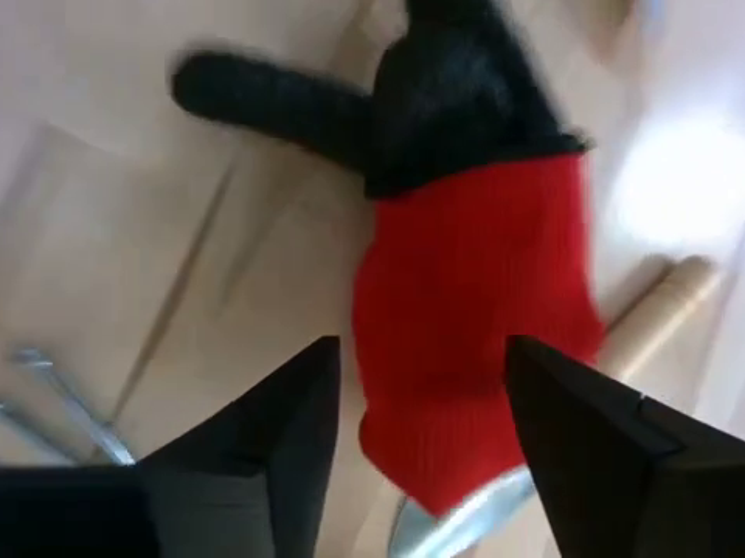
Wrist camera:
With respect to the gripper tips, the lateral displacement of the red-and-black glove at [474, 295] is 1.1 cm right.
